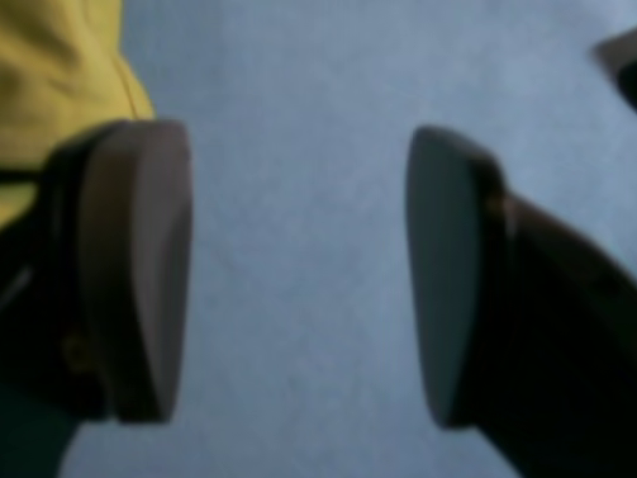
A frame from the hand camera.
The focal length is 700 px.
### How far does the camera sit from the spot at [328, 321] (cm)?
22.2 cm

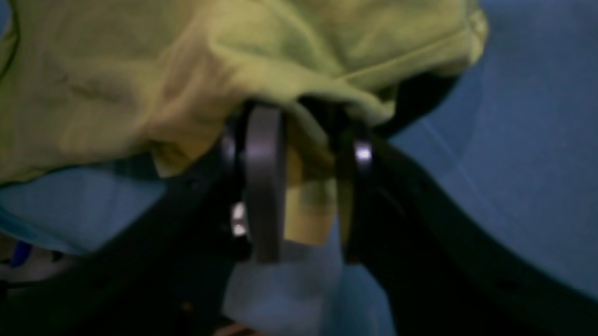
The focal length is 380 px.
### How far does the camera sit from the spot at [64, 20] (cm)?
34.5 cm

